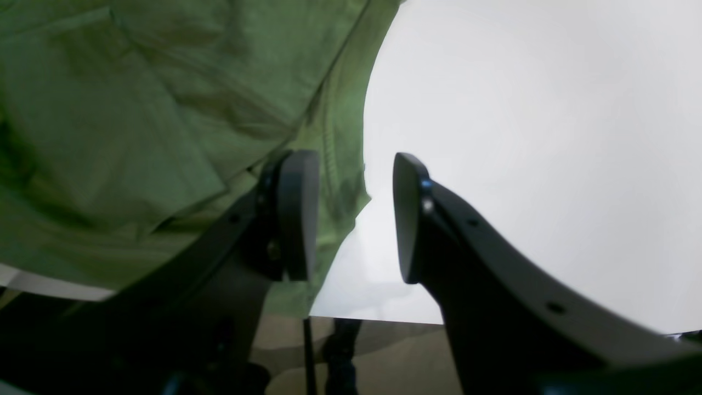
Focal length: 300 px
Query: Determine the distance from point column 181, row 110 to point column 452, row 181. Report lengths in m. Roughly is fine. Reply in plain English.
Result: distance from point column 181, row 110 to point column 452, row 181 is roughly 0.19 m
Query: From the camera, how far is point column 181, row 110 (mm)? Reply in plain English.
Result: The distance from the camera to point column 181, row 110 is 170 mm.
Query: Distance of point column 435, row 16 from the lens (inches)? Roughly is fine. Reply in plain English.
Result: The range from the camera to point column 435, row 16 is 8 in.
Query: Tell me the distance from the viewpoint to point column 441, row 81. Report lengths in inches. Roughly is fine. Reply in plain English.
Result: Seen from the camera, point column 441, row 81 lies at a depth of 8 in.
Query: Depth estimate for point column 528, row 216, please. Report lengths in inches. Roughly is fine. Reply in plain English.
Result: In camera coordinates, point column 528, row 216 has a depth of 10 in.
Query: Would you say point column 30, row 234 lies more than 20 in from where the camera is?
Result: Nope
